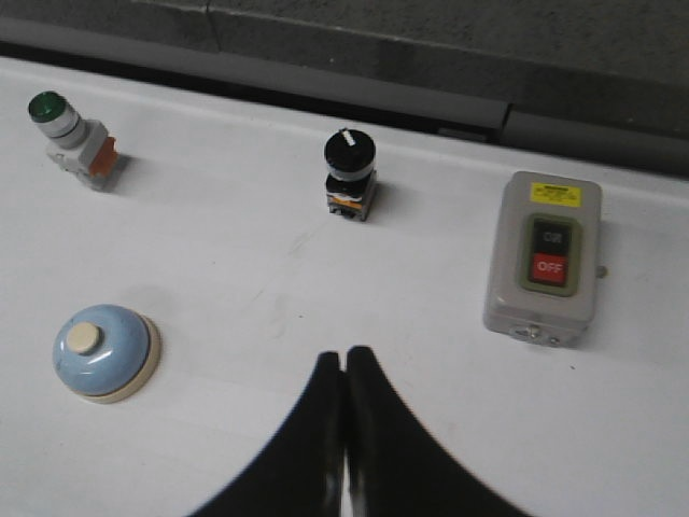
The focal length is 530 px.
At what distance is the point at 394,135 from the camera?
436 mm

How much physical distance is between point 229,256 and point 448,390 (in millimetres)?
181

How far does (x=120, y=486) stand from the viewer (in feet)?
1.064

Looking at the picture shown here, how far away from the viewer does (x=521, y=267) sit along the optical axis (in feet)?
1.056

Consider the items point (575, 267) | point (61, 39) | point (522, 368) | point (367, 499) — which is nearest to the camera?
point (367, 499)

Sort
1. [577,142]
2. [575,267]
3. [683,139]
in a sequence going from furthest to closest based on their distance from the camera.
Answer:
[577,142], [683,139], [575,267]

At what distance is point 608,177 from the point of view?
0.408 m

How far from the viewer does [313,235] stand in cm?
39.8

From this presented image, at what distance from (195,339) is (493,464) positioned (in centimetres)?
20.7

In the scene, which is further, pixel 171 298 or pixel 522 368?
pixel 171 298

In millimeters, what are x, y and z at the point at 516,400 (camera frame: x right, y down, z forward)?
(110, 97, 337)

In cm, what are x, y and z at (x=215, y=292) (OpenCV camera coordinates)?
(-9.0, 3.3, 38.0)

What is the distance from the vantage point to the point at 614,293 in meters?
0.366

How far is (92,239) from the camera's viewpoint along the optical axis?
40.6 cm

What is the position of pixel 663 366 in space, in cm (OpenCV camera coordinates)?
(20.6, 7.7, 34.1)

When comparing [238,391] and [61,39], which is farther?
[61,39]

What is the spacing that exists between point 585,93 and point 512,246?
114mm

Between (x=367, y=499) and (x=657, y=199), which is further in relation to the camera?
(x=657, y=199)

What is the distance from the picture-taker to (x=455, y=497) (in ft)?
0.206

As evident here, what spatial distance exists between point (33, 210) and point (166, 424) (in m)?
0.208

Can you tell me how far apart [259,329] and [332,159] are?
12.6cm

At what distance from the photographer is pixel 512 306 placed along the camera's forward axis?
314 mm
